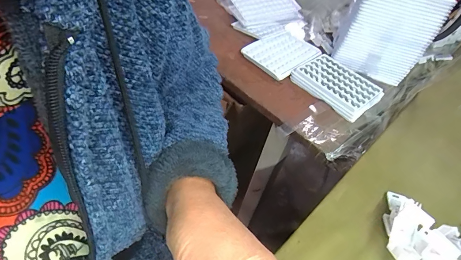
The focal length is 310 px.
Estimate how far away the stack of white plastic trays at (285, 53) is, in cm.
55.9
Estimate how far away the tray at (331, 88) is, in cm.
51.0
